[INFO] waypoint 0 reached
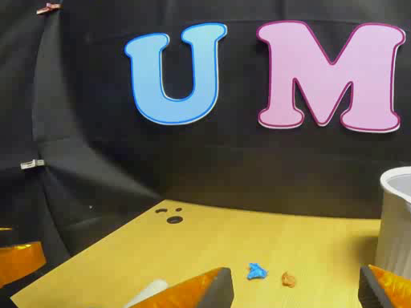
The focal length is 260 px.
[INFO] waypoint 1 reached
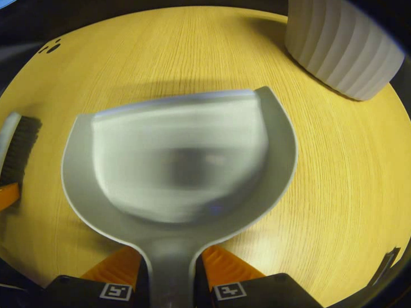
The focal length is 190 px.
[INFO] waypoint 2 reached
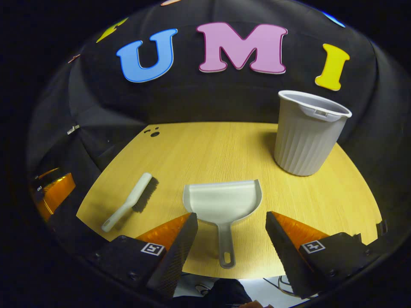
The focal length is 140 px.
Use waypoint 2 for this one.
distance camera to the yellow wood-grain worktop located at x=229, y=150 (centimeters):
49.1
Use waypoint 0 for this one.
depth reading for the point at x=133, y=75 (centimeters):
77.0
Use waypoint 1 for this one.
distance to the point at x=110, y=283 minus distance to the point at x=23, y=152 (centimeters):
-9.2
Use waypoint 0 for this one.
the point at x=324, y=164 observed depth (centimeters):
63.7
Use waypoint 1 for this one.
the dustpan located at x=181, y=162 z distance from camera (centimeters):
16.9
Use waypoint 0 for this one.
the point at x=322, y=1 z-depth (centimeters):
49.9
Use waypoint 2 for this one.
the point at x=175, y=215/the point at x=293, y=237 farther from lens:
point at x=175, y=215
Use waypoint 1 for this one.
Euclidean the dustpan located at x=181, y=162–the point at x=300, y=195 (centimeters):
12.2
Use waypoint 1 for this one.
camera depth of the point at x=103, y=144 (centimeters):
17.4
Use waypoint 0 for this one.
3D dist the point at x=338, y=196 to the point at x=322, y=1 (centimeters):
62.1
